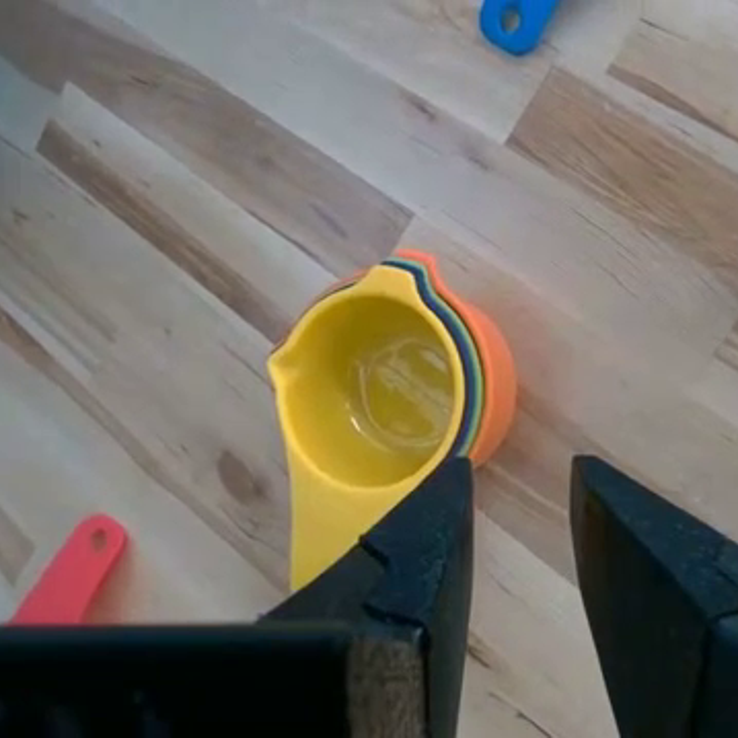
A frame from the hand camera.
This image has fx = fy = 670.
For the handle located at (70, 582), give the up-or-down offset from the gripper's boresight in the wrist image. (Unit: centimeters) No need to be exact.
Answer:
down by 17 cm
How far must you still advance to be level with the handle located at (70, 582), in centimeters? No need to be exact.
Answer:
18 cm
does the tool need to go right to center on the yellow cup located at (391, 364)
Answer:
nope
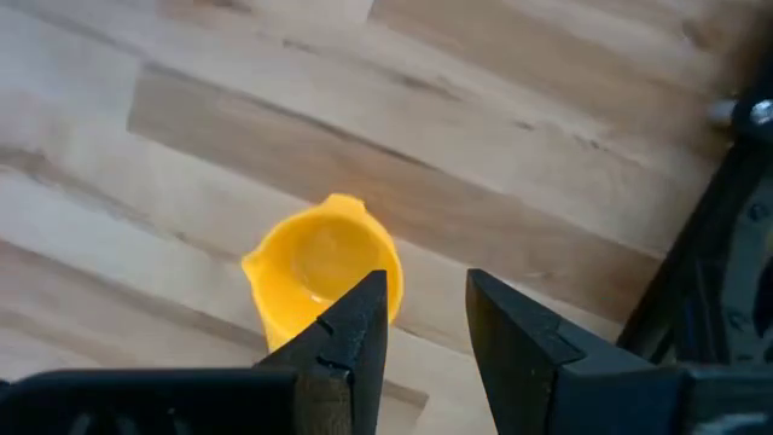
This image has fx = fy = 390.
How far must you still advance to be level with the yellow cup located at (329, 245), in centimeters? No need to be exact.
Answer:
10 cm
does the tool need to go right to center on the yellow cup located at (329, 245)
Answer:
nope
